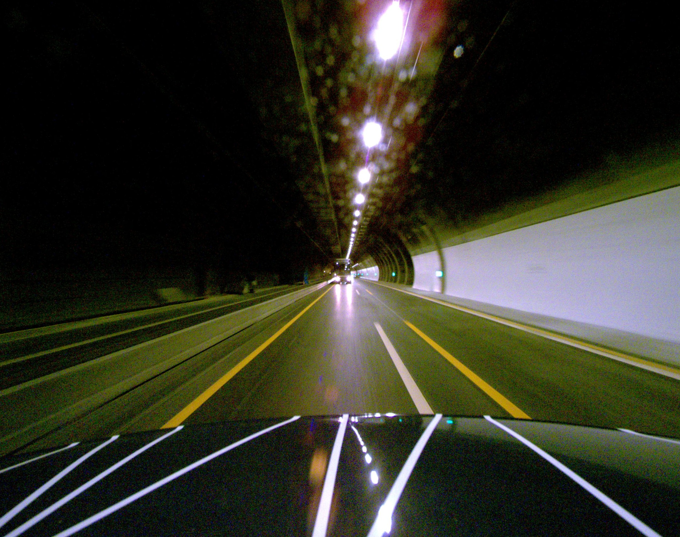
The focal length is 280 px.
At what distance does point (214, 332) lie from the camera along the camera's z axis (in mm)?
6235

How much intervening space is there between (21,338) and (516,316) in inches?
591

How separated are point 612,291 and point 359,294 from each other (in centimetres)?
1551

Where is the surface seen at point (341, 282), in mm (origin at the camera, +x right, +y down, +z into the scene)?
(442, 2215, 44078)

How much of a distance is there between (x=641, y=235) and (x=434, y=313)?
6279 mm

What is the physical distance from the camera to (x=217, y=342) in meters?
6.32

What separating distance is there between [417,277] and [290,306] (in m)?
14.9

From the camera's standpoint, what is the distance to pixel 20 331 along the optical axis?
8.48m

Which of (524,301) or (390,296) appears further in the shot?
(390,296)

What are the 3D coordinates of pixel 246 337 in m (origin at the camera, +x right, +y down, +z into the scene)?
(-2.51, 1.87, 7.50)

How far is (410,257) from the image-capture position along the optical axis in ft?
96.7

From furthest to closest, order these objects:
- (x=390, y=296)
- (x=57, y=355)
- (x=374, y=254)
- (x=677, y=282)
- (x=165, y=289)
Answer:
1. (x=374, y=254)
2. (x=390, y=296)
3. (x=165, y=289)
4. (x=57, y=355)
5. (x=677, y=282)

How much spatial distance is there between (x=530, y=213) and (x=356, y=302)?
920 centimetres

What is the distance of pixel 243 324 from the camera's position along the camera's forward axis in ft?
25.9

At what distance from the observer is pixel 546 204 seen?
800 centimetres

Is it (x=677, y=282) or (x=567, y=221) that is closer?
(x=677, y=282)

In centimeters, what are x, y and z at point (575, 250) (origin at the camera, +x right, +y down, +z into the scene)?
(659, -48, 754)

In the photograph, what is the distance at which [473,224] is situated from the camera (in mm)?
12523

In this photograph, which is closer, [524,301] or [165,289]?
[524,301]

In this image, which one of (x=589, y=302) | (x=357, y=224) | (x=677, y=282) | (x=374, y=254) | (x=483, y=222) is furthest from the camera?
(x=374, y=254)

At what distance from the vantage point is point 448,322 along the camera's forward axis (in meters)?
8.86

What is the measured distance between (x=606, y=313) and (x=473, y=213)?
649 cm

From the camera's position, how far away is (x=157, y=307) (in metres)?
14.3
